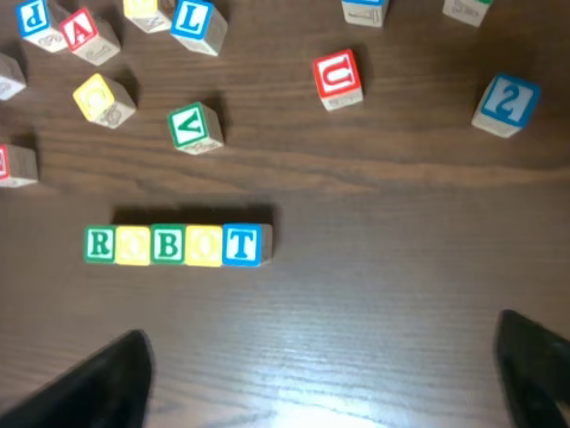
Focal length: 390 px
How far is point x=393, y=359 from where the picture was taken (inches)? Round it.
11 inches

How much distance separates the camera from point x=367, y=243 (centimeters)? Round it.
29 centimeters

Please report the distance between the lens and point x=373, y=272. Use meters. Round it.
0.29 meters

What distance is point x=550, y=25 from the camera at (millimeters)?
263 millimeters

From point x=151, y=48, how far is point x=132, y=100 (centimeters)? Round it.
5 centimeters

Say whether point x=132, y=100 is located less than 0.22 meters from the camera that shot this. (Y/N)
N

